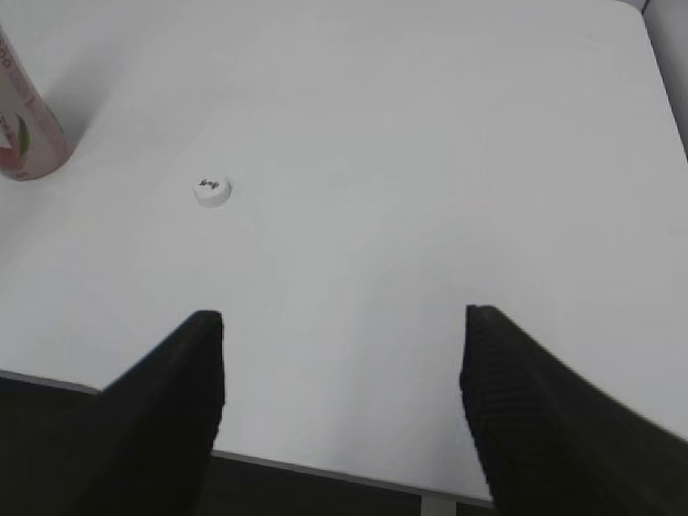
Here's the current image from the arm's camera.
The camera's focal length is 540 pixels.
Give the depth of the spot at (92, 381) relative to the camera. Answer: 36.1 cm
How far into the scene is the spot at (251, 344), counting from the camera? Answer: 37.9 cm
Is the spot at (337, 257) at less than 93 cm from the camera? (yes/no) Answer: Yes
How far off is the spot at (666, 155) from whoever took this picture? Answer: 48.4 cm
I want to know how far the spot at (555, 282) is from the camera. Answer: 40.2 cm
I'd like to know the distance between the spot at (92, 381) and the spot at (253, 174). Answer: 20.9 cm
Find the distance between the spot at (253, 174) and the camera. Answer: 47.3 cm
